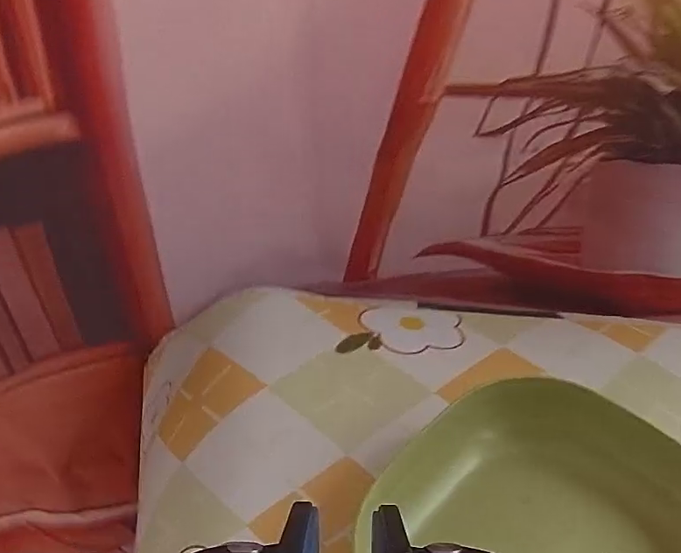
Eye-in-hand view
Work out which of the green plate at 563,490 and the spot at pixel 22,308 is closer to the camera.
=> green plate at 563,490
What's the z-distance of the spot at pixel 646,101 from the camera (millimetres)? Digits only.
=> 335
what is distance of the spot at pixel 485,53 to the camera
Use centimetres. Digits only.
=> 29.9
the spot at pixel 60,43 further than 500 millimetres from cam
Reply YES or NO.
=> NO
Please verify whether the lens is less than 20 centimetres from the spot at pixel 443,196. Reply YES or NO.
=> NO
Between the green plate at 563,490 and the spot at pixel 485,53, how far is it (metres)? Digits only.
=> 0.206
